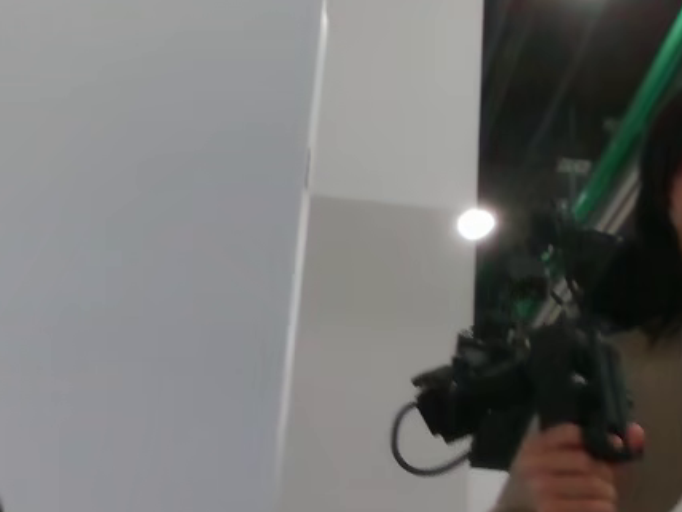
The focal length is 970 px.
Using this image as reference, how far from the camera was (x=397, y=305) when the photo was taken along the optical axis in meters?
1.907

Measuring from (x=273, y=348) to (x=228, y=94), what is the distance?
256mm

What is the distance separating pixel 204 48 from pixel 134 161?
140 mm

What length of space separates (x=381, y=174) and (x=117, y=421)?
1346 mm

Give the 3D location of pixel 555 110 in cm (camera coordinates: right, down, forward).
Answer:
(99.8, -67.6, 467.5)

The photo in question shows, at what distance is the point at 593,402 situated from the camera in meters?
0.810

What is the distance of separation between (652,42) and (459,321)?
2.739m

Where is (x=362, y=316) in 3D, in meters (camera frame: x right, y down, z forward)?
(0.042, 0.118, 1.893)

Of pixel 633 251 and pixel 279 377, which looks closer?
pixel 279 377

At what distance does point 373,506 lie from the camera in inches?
67.73

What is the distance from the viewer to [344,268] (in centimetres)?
193.7

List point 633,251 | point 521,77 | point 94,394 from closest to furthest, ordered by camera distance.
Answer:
point 94,394 < point 633,251 < point 521,77

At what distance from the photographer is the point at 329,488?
5.680 ft

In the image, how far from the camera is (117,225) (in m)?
0.830

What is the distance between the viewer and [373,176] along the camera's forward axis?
2.033m

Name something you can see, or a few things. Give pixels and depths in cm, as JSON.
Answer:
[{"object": "green beam", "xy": [678, 61], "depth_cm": 358.4}, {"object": "white wall panel", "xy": [105, 316], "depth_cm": 79.1}]

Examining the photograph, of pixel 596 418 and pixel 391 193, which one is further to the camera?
pixel 391 193

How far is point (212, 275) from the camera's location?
814 millimetres
